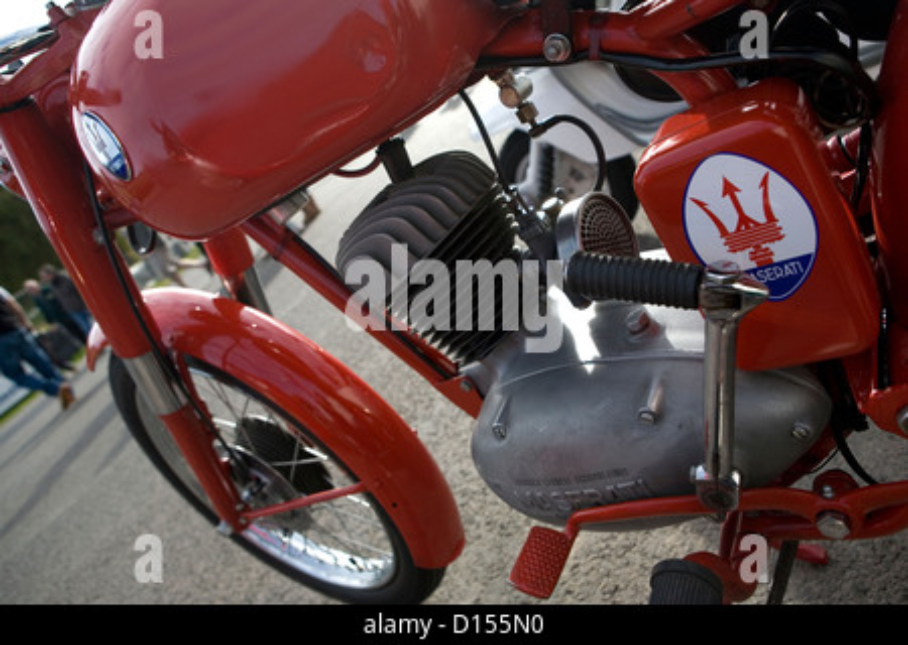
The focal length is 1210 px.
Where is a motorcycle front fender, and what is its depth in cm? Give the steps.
Location: (317, 410)
Opposite edges: (156, 289), (463, 531)
Apparent span = √((463 − 156)² + (531 − 289)²) = 391 px
Physical span ≈ 48.6 cm
Distance from the camera = focal length × physical span ÷ apparent span = 1210 × 48.6 ÷ 391 = 150.4 cm
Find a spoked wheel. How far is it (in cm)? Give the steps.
Location: (277, 478)
Opposite edges: (116, 357), (422, 599)
Apparent span = √((422 − 116)² + (599 − 357)²) = 390 px
Physical span ≈ 55.7 cm
Distance from the camera = focal length × physical span ÷ apparent span = 1210 × 55.7 ÷ 390 = 172.8 cm
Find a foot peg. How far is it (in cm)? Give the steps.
Location: (685, 585)
Opposite edges: (650, 581), (721, 587)
Apparent span = √((721 − 650)² + (587 − 581)²) = 71 px
Physical span ≈ 7.2 cm
Distance from the camera = focal length × physical span ÷ apparent span = 1210 × 7.2 ÷ 71 = 122.7 cm
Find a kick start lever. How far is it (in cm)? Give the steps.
Location: (721, 379)
Opposite edges: (715, 508), (729, 263)
Apparent span = √((729 − 715)² + (508 − 263)²) = 245 px
Physical span ≈ 22.1 cm
Distance from the camera = focal length × physical span ÷ apparent span = 1210 × 22.1 ÷ 245 = 109.1 cm
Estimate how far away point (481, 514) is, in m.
1.878
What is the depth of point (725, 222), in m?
1.105
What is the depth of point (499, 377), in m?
1.357
